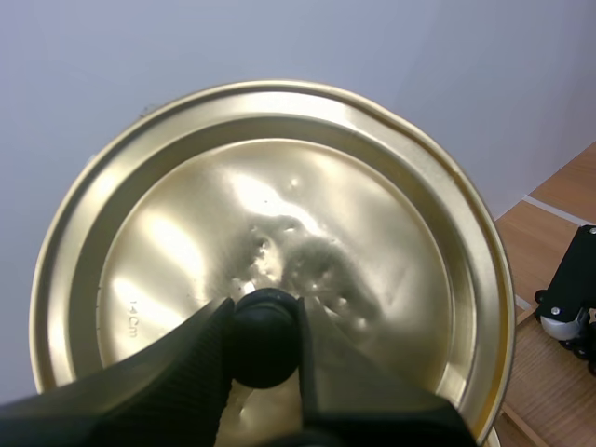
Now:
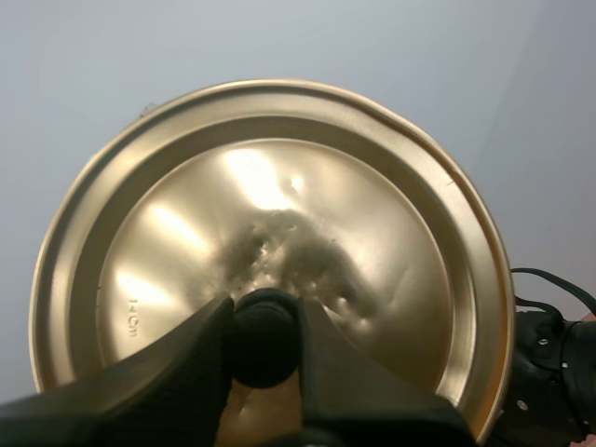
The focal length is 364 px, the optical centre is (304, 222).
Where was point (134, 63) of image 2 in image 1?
out of view
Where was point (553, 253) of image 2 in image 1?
[496, 144]
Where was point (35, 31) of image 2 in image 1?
out of view
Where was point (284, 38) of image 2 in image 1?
out of view
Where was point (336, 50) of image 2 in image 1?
out of view
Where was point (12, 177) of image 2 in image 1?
out of view
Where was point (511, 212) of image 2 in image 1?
[462, 96]
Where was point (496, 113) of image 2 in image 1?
out of view
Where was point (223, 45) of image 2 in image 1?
out of view
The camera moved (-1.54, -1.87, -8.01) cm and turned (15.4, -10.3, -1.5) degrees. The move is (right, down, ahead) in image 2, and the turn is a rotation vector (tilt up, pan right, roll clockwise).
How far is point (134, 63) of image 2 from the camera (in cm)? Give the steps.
Same point in image 1: out of view, so can't triangulate
Depth by eye: about 37.8 cm
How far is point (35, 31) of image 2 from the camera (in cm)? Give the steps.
Same point in image 1: out of view, so can't triangulate
Depth by eye: about 35.3 cm
